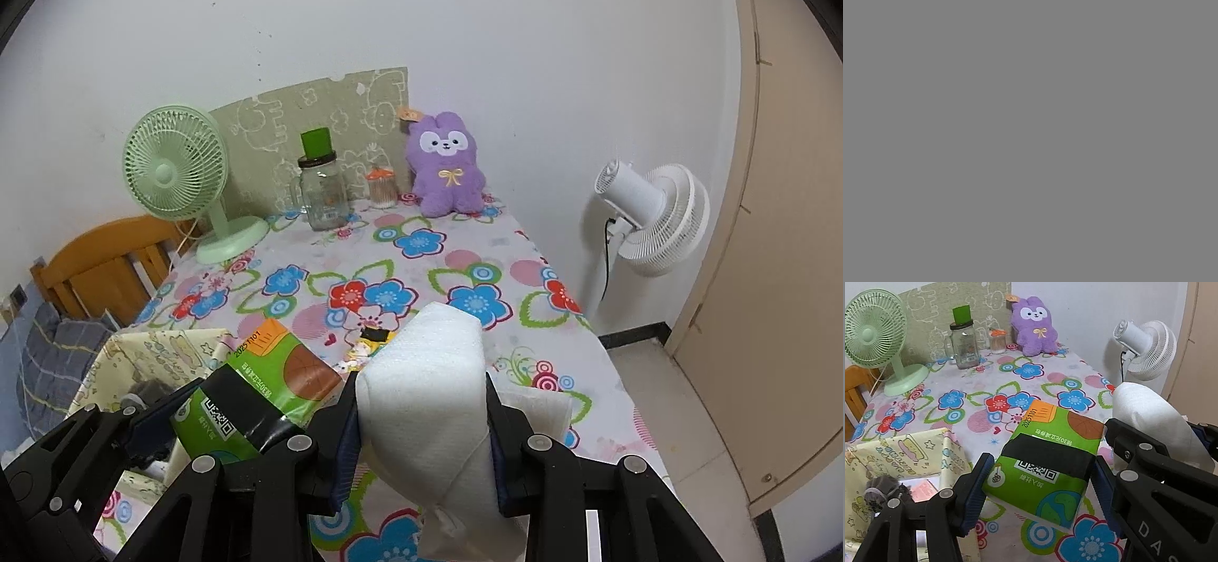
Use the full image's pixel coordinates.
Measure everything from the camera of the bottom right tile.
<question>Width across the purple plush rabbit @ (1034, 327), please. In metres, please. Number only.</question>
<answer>0.129</answer>
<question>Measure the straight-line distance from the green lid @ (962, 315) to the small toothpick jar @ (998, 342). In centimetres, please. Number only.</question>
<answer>16.6</answer>
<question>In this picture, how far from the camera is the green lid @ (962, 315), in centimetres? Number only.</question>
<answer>45.1</answer>
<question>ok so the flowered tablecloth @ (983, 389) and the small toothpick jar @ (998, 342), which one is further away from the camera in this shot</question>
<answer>small toothpick jar</answer>
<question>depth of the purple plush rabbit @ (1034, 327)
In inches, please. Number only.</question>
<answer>22.1</answer>
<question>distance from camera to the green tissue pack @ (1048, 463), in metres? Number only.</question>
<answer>0.099</answer>
